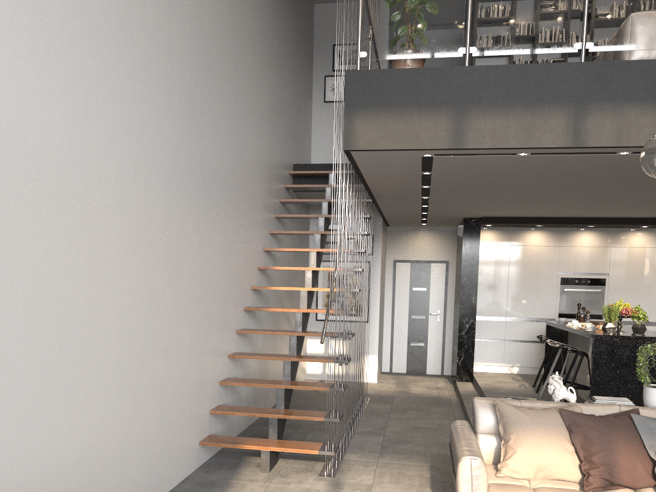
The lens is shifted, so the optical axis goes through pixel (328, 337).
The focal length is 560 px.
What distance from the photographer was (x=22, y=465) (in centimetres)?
265

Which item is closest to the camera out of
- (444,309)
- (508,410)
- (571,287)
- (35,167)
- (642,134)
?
(35,167)

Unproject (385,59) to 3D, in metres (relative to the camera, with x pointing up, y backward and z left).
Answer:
(2.16, -4.36, -0.45)

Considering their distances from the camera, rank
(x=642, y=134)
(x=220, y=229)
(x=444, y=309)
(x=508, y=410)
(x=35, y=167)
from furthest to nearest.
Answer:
(x=444, y=309), (x=220, y=229), (x=642, y=134), (x=508, y=410), (x=35, y=167)

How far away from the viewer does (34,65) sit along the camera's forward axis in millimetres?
2621

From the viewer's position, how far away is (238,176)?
5.55 metres

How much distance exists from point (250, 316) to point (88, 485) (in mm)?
3182

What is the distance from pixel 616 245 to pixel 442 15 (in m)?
5.62

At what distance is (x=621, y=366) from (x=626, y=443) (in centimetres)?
248

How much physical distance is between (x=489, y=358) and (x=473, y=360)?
442mm

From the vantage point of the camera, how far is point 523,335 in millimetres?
8859

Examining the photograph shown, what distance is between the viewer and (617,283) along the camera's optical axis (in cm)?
856

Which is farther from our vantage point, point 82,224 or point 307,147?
point 307,147

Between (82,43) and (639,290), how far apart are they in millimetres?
8238

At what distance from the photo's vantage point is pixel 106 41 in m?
3.20

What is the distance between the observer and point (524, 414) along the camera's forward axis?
3717mm

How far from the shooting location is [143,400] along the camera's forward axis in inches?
150

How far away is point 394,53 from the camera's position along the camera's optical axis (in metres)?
4.34

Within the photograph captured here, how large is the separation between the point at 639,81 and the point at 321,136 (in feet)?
18.5

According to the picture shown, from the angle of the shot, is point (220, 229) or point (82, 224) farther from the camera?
point (220, 229)

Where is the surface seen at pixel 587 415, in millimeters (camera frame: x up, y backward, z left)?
(-508, -3648, -1686)

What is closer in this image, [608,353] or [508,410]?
[508,410]

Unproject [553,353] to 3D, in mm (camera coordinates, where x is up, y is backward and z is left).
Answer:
(-208, -7290, -2928)
